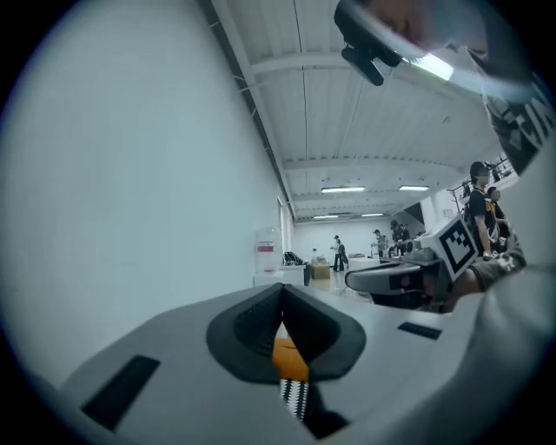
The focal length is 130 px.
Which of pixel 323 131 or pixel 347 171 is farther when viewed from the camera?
pixel 347 171

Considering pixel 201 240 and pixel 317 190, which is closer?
pixel 201 240

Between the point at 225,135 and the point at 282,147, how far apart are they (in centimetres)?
153.9

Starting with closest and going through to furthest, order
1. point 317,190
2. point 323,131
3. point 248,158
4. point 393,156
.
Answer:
point 248,158
point 323,131
point 393,156
point 317,190

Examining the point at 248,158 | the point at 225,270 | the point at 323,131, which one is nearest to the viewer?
the point at 225,270

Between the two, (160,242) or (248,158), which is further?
(248,158)

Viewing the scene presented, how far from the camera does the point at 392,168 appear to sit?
2471 millimetres

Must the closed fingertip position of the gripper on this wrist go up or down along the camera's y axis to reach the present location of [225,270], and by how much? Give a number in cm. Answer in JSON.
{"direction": "down", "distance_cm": 27.8}

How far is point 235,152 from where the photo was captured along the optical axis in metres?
1.032

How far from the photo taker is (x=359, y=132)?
1.751 m

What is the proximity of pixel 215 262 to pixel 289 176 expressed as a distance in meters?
2.873

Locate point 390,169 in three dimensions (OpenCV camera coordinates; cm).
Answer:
(285.3, -137.5, 264.8)

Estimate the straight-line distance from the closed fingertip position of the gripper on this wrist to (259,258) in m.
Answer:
1.269

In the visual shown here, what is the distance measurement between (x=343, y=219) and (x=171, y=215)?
563.8cm

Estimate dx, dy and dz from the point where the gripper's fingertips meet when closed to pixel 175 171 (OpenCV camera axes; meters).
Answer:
(-0.468, -0.278, 0.361)

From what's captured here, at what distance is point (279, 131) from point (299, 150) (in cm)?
59.5

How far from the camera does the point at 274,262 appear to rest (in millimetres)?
1292

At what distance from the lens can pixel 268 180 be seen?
85.71 inches

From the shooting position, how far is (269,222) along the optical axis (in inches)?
82.74

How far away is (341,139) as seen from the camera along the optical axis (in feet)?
6.379

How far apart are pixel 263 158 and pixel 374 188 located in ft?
12.819

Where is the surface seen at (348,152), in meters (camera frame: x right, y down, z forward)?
(1.386, -1.404, 2.276)

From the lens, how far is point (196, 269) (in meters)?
0.578

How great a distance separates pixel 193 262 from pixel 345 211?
5.415 metres

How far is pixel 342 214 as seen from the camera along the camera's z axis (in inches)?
195.20

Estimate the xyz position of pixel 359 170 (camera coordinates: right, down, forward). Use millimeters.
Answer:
(1982, -1288, 2860)

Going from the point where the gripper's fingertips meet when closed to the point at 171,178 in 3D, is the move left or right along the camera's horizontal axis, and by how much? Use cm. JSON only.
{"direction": "left", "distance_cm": 47.0}
